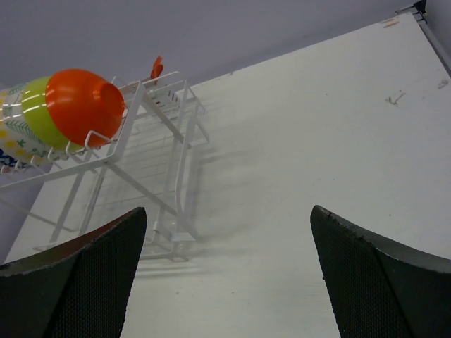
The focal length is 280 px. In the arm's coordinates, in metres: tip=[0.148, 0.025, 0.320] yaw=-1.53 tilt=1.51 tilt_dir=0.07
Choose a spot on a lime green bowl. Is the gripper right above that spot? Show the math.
Lime green bowl: at (35, 109)
Where the gripper would land: (326, 306)
Gap right in the picture ≈ -0.273 m
Gap up in the picture ≈ 0.199 m
Picture right, in the arm's axes = (cos(yaw), sin(yaw)) = (cos(-1.53), sin(-1.53)) = (0.041, -0.999)
Picture up, in the arm's axes = (-sin(yaw), cos(yaw)) = (0.999, 0.041)
Move = gap right · picture right + gap up · picture up = -0.273 · (0.041, -0.999) + 0.199 · (0.999, 0.041) = (0.188, 0.281) m
Target = tip + move = (0.148, 0.025) + (0.188, 0.281) = (0.336, 0.306) m
Length of the move = √(0.188² + 0.281²) = 0.338 m
Lined up (within 0.02 m)? 0.338 ≥ 0.02, so no
